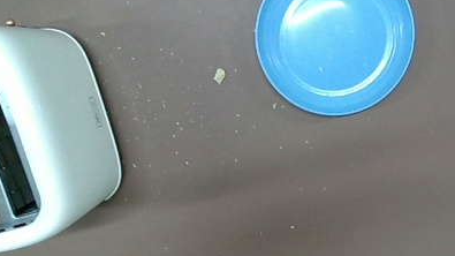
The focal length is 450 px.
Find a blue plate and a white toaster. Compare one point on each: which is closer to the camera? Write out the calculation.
Blue plate: pixel (336, 20), depth: about 56.6 cm
White toaster: pixel (21, 89), depth: about 42.0 cm
Comparison: 42.0 < 56.6
Closer: white toaster
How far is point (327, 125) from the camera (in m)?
0.593
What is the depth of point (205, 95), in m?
0.583
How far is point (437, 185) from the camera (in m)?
0.607
